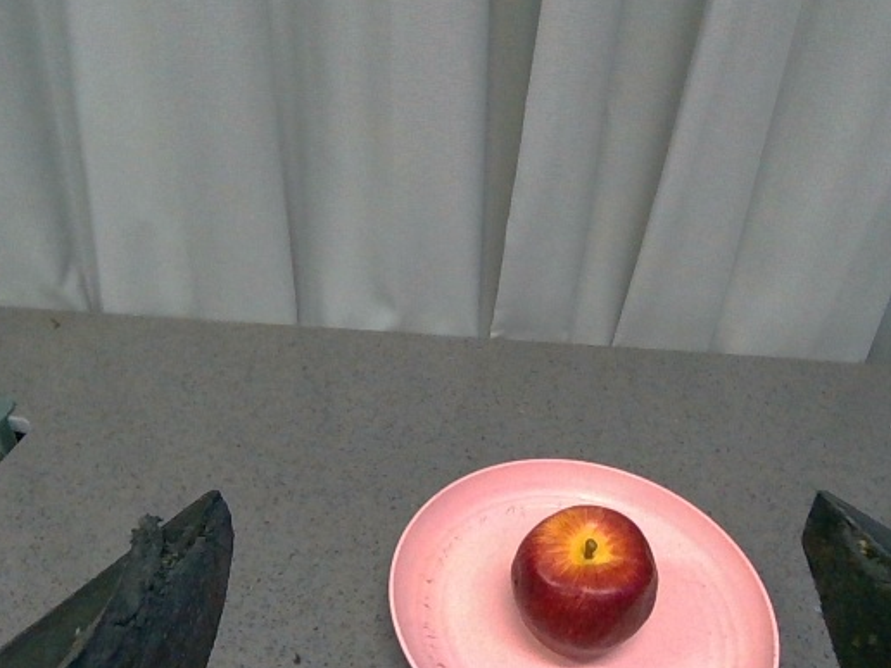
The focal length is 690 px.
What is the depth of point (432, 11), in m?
0.546
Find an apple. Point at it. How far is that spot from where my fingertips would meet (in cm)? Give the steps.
Where the fingertips would meet: at (517, 513), depth: about 10.2 cm
Apple: at (584, 567), depth: about 36.6 cm
Forward = object depth - fingertip depth = 36.6 - 10.2 = 26.4 cm
Right of the fingertips: about 6.2 cm
Down from the fingertips: about 7.6 cm
Distance = sqrt(forward^2 + right^2 + down^2) = sqrt(26.4^2 + 6.2^2 + 7.6^2) = 28.2 cm
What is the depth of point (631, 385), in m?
0.654
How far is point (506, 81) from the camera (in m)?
0.590
